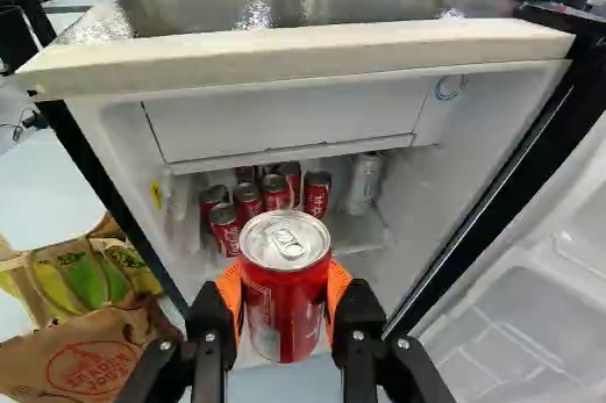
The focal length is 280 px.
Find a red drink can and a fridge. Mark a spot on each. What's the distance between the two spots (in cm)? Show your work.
Red drink can: at (285, 312), depth ~ 16.9 cm
Fridge: at (306, 57), depth ~ 20.1 cm
Offset across the image ~ 17.6 cm
Depth offset = 20.1 - 16.9 = 3.2 cm
Straight-line distance = sqrt(offset across the image**2 + depth offset**2) = sqrt(17.6**2 + 3.2**2) = 17.9 cm
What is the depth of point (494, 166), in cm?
31.5
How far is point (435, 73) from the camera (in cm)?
22.5
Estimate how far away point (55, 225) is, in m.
1.146
